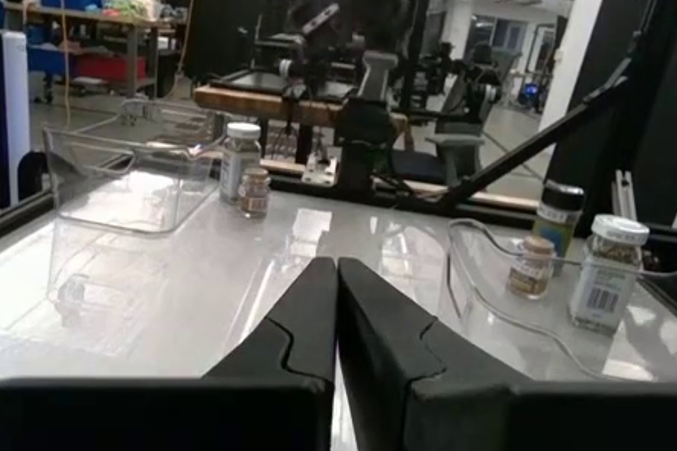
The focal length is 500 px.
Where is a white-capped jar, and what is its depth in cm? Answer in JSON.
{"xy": [612, 262], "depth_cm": 46.2}
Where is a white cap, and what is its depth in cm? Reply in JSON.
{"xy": [618, 229], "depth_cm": 45.8}
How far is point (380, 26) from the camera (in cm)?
58.5
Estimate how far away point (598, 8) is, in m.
3.531
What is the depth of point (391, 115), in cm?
71.5
